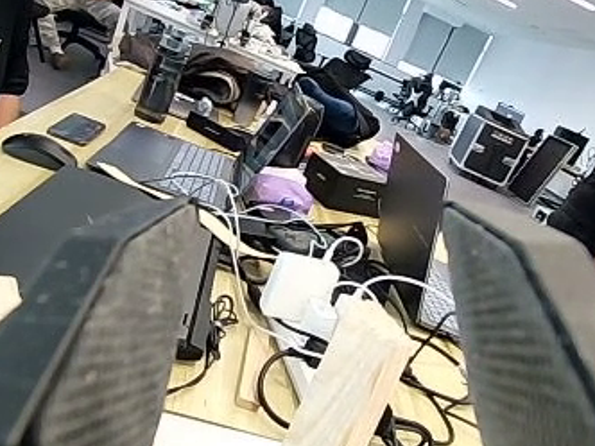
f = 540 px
- What is the distance between the camera and point (318, 394)? (Unit: millimetres)
- 238 mm
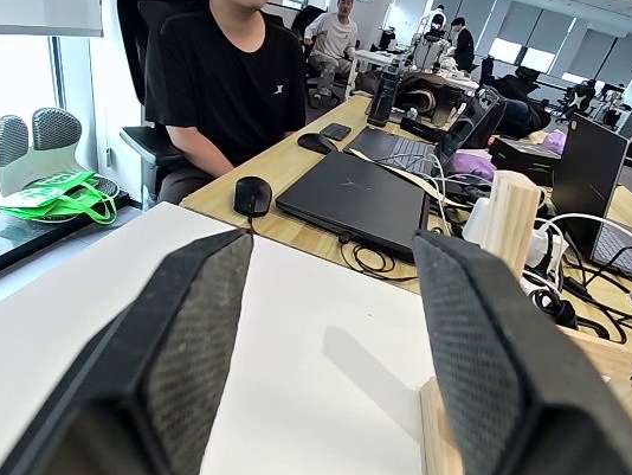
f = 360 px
- What is the distance between the camera and point (437, 179)? (Unit: millimetres)
- 846 mm
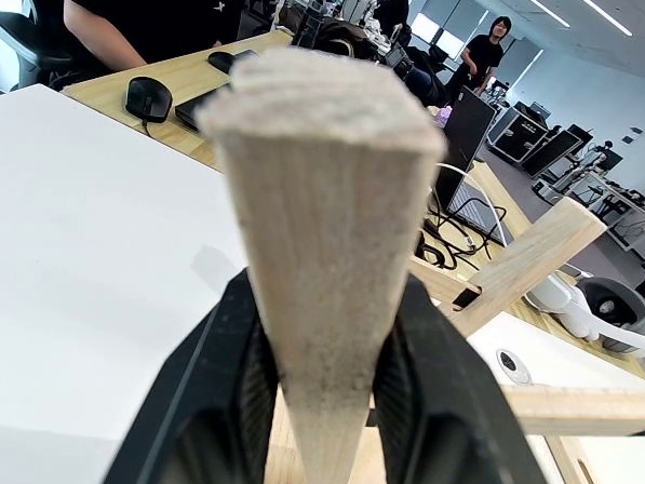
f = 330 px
- What is the distance between the camera and point (11, 178)? (Unit: millimetres)
- 311 mm
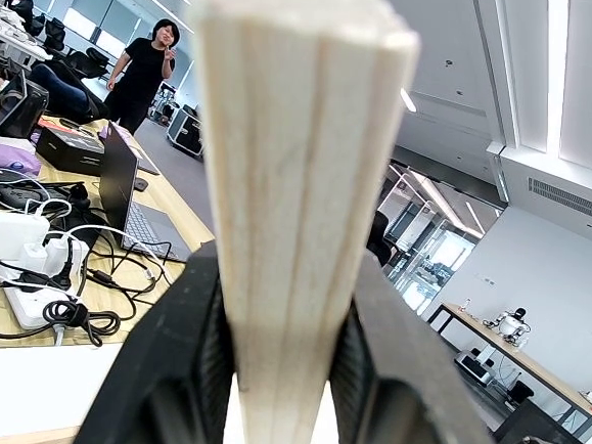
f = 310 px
- What is the distance between the camera and point (252, 433)? (Unit: millimetres)
- 86 mm
